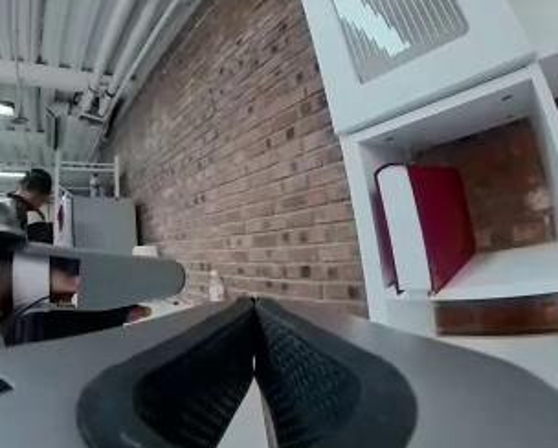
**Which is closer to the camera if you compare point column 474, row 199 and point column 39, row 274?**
point column 39, row 274

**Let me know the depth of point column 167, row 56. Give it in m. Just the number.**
1.66

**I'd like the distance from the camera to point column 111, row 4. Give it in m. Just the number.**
1.45

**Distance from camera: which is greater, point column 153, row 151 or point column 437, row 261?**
point column 153, row 151

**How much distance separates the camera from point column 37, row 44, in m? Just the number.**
1.59

